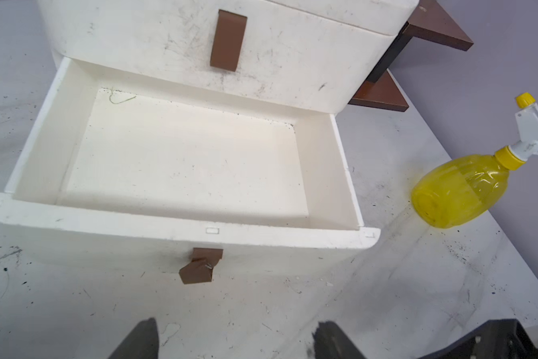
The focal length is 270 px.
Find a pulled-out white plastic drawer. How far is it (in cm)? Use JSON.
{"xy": [157, 167], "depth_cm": 26.0}
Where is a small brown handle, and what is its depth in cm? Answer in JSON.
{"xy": [205, 258], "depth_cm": 19.1}
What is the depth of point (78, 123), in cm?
23.9
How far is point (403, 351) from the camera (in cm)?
32.3
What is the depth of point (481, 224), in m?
0.489
